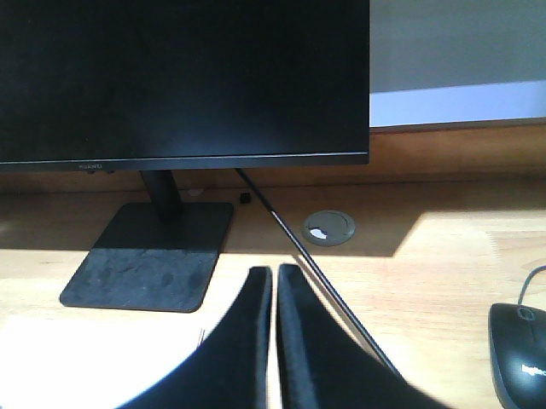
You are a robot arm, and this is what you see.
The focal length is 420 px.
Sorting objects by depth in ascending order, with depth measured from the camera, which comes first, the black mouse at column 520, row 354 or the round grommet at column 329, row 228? The black mouse
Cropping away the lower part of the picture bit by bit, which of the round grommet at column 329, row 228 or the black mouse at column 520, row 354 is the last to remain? The round grommet
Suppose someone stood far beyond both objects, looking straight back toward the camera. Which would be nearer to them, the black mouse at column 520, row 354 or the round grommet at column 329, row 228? The round grommet
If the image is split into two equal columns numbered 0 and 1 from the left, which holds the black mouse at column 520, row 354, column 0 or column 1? Column 1
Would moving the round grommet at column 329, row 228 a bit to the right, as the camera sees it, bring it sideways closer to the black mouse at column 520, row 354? Yes
